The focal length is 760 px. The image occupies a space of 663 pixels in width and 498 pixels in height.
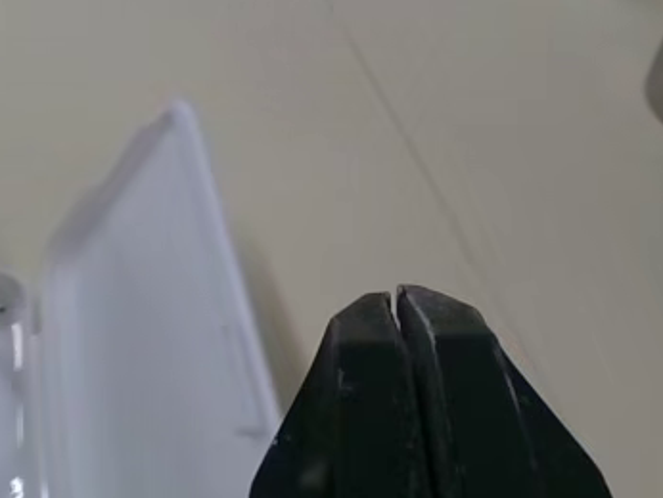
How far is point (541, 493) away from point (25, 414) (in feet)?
0.693

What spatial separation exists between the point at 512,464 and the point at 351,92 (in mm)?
311

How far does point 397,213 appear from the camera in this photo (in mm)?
315

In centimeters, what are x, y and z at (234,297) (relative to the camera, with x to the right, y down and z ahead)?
(-2.2, 1.1, 17.2)

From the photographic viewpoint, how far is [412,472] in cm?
6.3

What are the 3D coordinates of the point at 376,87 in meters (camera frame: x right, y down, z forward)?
(0.021, -0.079, 0.366)

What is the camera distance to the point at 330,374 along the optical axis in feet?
0.242

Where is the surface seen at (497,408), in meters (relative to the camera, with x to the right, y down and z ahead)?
(0.015, 0.014, 0.069)

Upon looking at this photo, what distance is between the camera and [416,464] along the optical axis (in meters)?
0.064

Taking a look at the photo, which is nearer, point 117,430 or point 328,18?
point 117,430

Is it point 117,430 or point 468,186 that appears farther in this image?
point 468,186

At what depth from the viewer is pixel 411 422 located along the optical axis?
67 mm

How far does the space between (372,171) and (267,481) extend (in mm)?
269

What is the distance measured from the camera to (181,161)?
0.207m

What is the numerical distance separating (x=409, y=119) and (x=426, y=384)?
292 millimetres

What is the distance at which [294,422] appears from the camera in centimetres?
7.1

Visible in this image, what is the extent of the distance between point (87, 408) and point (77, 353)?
0.068 feet

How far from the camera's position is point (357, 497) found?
0.198 ft

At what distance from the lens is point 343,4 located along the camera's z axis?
40.5 cm

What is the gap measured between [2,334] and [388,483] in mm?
225
